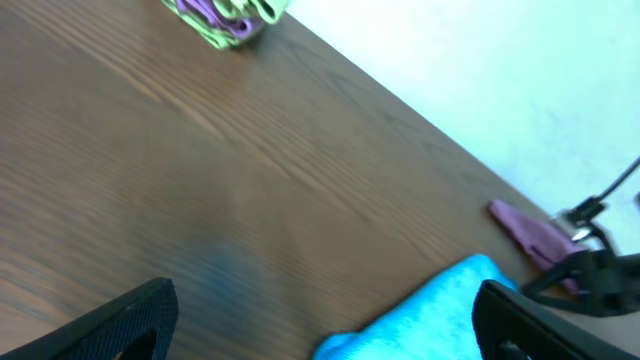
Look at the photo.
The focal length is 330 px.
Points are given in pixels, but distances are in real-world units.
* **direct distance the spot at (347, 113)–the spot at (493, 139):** 39.6 centimetres
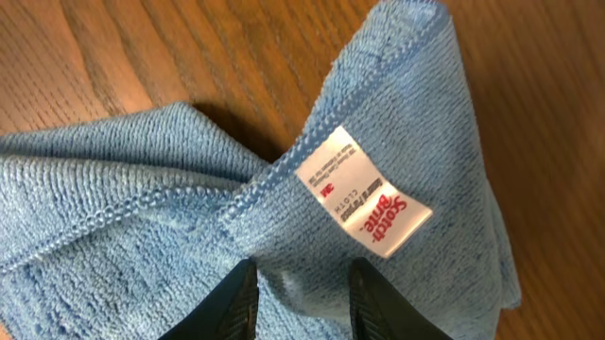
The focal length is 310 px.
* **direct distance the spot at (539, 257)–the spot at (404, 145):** 11.1 centimetres
